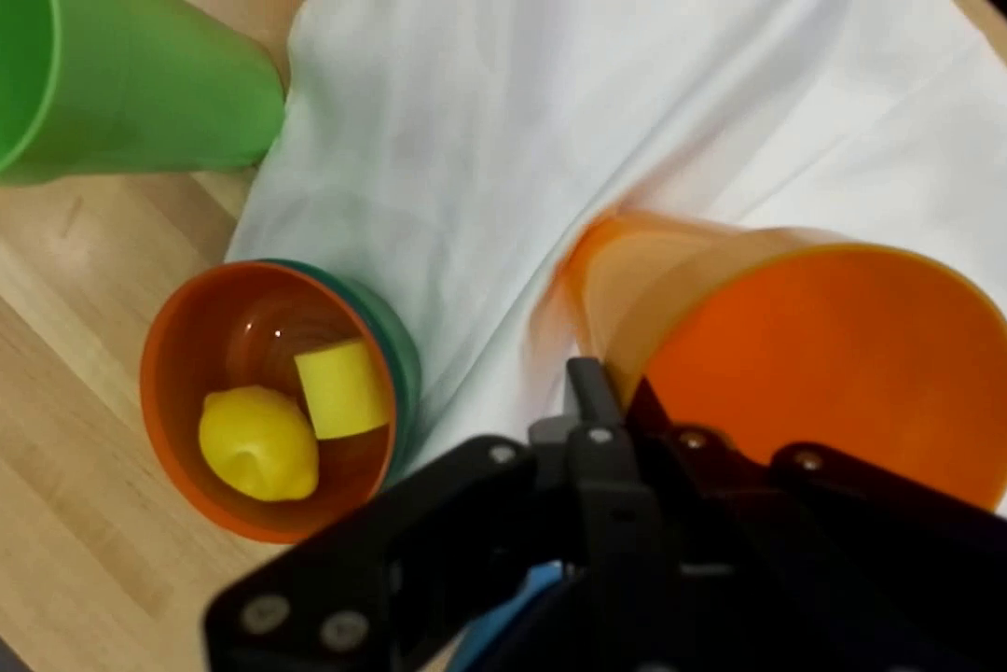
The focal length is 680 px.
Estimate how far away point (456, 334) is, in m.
0.318
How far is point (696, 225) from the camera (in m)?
0.279
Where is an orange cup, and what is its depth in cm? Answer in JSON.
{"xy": [833, 365], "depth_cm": 18.8}
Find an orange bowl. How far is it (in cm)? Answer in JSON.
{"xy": [258, 331], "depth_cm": 33.4}
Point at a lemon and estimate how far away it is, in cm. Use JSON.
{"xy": [258, 444], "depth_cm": 29.2}
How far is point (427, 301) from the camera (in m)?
0.319
